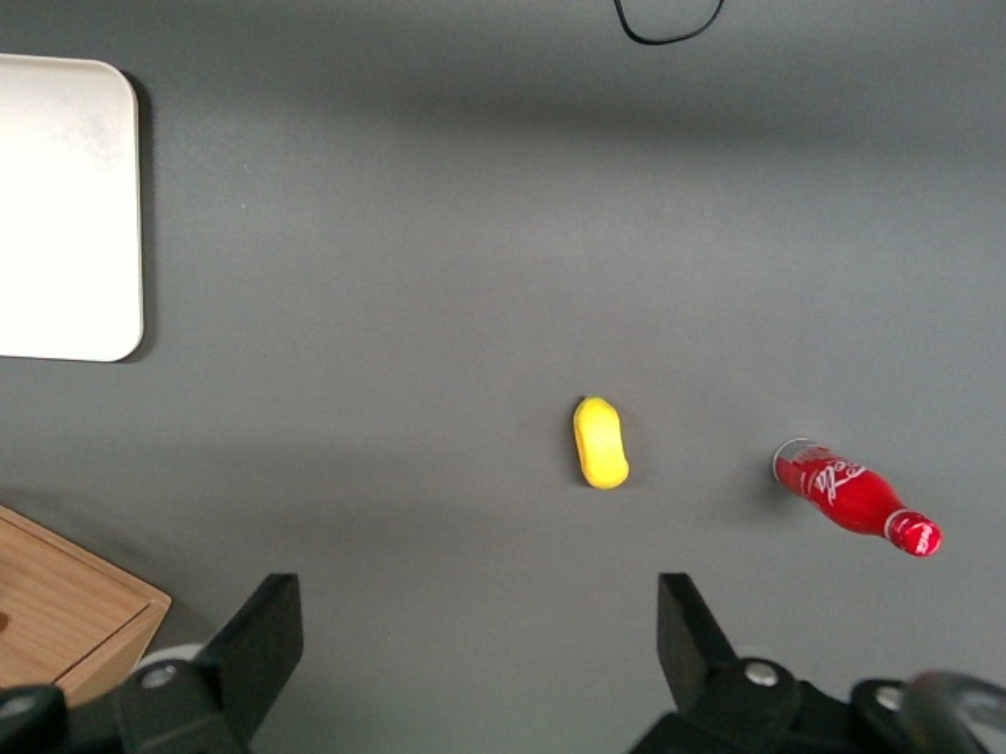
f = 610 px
Q: Grasp planning: width of the coke bottle? Round it.
A: about 5 cm
Q: Give me the depth of the coke bottle. Round it.
A: about 47 cm
